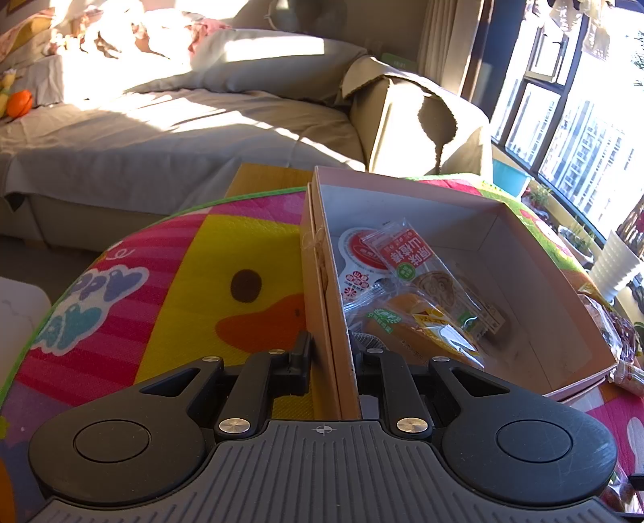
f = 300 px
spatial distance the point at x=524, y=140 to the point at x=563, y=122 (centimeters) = 62
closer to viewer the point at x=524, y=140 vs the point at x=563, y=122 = point at x=563, y=122
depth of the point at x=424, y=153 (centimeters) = 63
